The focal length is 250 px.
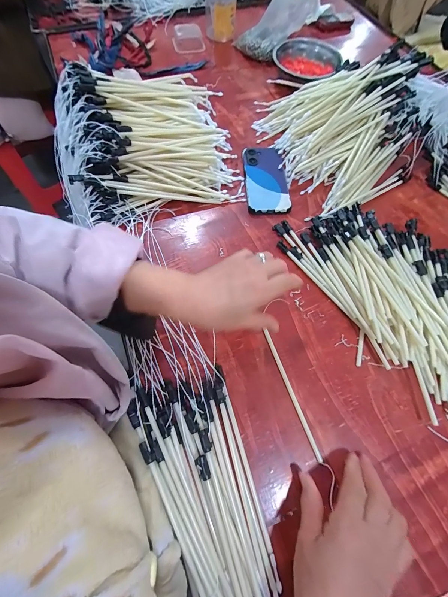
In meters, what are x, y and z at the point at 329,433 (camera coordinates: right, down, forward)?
(0.133, 0.171, 0.316)

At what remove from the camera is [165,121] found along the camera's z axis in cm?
44.5

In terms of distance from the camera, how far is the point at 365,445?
310 mm

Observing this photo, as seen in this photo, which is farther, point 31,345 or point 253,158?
point 253,158

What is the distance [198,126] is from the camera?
0.465 meters

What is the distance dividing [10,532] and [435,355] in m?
0.451

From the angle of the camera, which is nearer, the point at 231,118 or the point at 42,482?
the point at 42,482

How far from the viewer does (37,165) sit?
4.225 ft

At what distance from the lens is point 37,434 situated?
163mm

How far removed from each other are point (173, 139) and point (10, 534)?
19.71 inches

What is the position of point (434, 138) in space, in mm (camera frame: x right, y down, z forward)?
(423, -322, 500)

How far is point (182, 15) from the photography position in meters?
0.742

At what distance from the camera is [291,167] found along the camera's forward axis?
1.551 feet

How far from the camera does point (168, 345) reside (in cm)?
35.8

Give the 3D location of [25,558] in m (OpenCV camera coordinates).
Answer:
(-0.106, 0.139, 0.133)

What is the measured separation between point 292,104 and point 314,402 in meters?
0.550

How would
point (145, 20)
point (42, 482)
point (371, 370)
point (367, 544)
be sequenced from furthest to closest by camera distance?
point (145, 20), point (371, 370), point (367, 544), point (42, 482)

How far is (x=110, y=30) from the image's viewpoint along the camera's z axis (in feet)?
2.212

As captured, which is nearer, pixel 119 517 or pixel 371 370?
pixel 119 517

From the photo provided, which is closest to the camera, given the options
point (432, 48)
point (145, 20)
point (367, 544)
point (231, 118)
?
point (367, 544)

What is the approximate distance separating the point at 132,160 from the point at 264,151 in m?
0.267

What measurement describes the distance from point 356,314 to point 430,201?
0.320 meters

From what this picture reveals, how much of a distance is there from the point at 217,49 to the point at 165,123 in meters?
0.490
